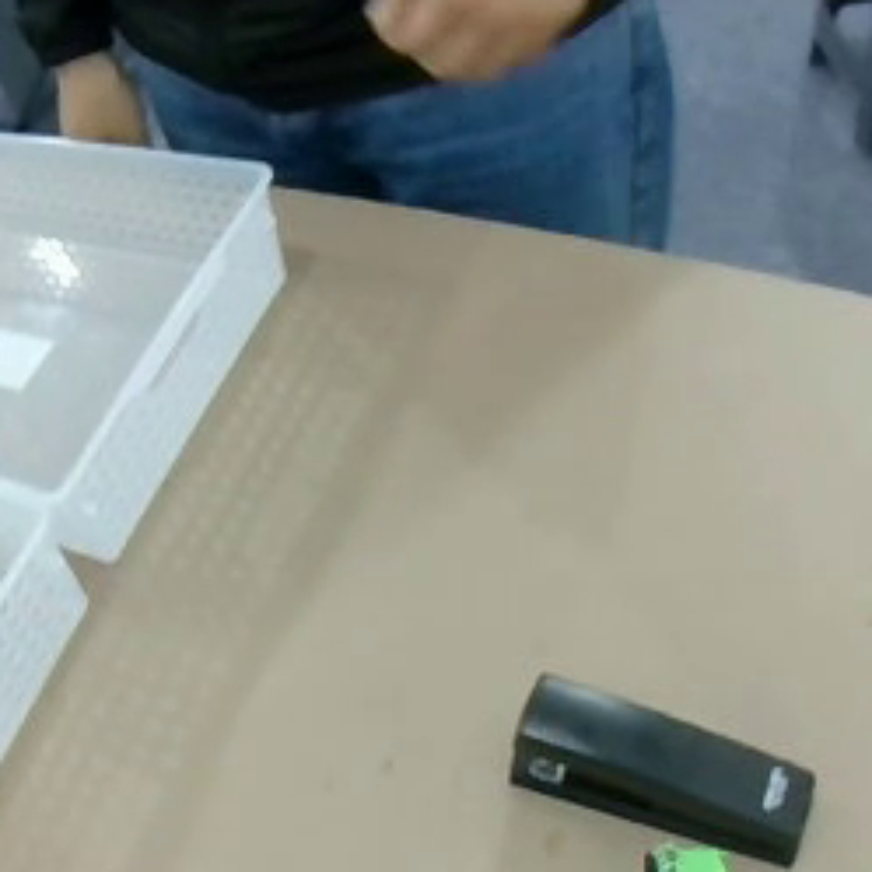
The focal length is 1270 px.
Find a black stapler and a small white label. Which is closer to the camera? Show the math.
Black stapler: at (597, 747), depth ≈ 45.7 cm
Small white label: at (5, 358), depth ≈ 68.2 cm
Depths: 45.7 < 68.2
Answer: black stapler
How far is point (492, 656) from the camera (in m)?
0.539
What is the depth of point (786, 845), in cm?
45.5
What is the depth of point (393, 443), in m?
0.604
